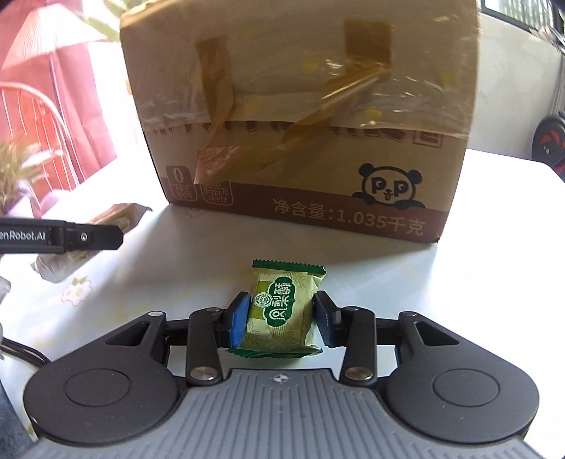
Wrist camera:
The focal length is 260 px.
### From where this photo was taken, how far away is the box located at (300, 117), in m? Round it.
0.17m.

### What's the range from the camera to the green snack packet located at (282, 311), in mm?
122mm.

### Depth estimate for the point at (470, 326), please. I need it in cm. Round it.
14cm.

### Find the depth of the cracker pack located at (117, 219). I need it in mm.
183mm.

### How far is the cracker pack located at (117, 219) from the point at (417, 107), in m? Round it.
0.23m.

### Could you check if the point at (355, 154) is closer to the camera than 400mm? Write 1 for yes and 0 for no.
1

